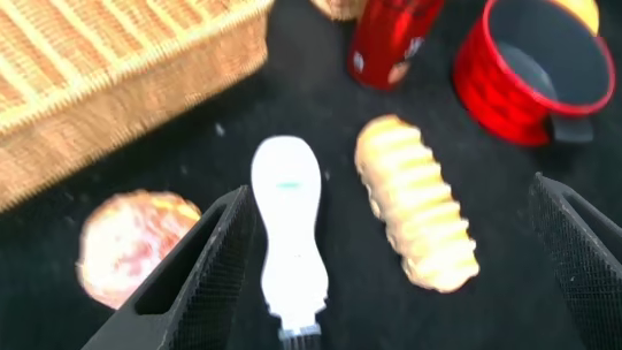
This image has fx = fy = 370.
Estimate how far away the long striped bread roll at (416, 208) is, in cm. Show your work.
Actual size ≈ 14.6 cm
Opposite edges: (372, 121), (456, 288)
Size in the image = √((456 − 372)² + (288 − 121)²) = 187 px
Distance = focal length × actual size / size in the image = 370 × 14.6 / 187 = 28.9 cm
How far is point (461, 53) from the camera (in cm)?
37.0
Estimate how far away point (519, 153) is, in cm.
37.6
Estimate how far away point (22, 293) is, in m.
0.22
